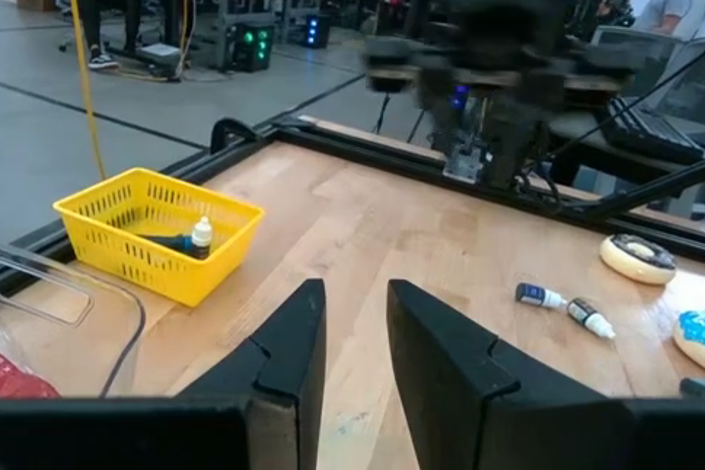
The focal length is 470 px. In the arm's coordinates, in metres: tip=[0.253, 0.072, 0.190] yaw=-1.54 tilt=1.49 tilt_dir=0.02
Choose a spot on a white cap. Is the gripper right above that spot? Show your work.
White cap: at (201, 236)
Going straight down, the gripper lands: below the image
Error right in the image ≈ -0.090 m
Error up in the image ≈ 0.290 m
Image right, in the arm's axes = (cos(yaw), sin(yaw)) = (cos(-1.54), sin(-1.54)) = (0.031, -1.000)
Image up, in the arm's axes = (-sin(yaw), cos(yaw)) = (1.000, 0.031)
Move = error right · image right + error up · image up = -0.090 · (0.031, -1.000) + 0.290 · (1.000, 0.031) = (0.287, 0.099) m
Goal = tip + move = (0.253, 0.072) + (0.287, 0.099) = (0.540, 0.171) m
Distance to move = √(0.287² + 0.099²) = 0.304 m
Lined up (within 0.02 m)? 0.304 ≥ 0.02, so no
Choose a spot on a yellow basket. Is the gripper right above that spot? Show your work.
Yellow basket: at (143, 202)
Going straight down, the gripper lands: below the image
Error right in the image ≈ -0.164 m
Error up in the image ≈ 0.355 m
Image right, in the arm's axes = (cos(yaw), sin(yaw)) = (cos(-1.54), sin(-1.54)) = (0.031, -1.000)
Image up, in the arm's axes = (-sin(yaw), cos(yaw)) = (1.000, 0.031)
Move = error right · image right + error up · image up = -0.164 · (0.031, -1.000) + 0.355 · (1.000, 0.031) = (0.350, 0.175) m
Goal = tip + move = (0.253, 0.072) + (0.350, 0.175) = (0.603, 0.247) m
Distance to move = √(0.350² + 0.175²) = 0.391 m
Lined up (within 0.02 m)? 0.391 ≥ 0.02, so no
